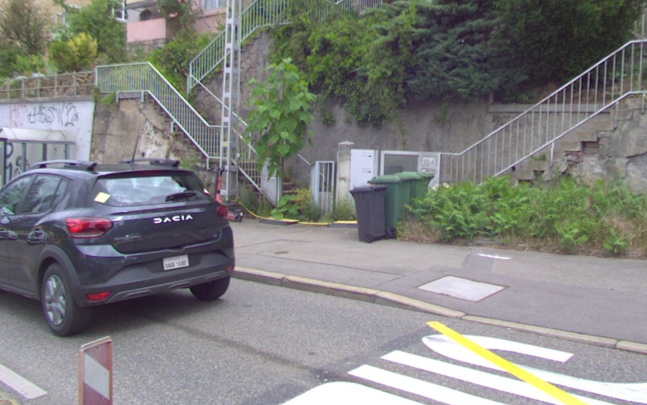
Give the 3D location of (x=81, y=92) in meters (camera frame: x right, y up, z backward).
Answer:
(-8.64, 3.83, -20.09)

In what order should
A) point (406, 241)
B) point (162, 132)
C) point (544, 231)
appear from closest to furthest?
point (544, 231), point (406, 241), point (162, 132)

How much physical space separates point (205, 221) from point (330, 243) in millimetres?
4864

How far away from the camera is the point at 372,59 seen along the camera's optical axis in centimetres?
1146

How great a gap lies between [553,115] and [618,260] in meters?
4.57

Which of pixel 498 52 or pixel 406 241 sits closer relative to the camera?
pixel 406 241

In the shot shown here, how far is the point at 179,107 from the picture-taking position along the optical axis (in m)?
15.6

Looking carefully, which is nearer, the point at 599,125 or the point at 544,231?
the point at 544,231

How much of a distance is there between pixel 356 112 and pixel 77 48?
1295 centimetres

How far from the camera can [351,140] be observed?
551 inches

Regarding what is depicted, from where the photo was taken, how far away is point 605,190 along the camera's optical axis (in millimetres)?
8284

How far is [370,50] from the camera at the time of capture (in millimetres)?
13292

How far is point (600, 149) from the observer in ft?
29.5

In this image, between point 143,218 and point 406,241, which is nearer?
point 143,218

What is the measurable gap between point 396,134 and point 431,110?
3.48 ft

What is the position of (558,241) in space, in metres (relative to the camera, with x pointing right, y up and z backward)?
(3.41, -0.54, -7.78)

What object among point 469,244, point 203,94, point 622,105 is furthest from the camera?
point 203,94

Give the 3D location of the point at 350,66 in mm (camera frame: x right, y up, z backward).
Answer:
(683, 3336, -13714)

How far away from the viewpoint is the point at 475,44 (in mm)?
11237

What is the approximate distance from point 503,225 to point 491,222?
0.56 m

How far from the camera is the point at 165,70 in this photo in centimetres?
1982

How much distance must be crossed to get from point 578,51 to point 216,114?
1075 cm

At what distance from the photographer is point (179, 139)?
15716mm
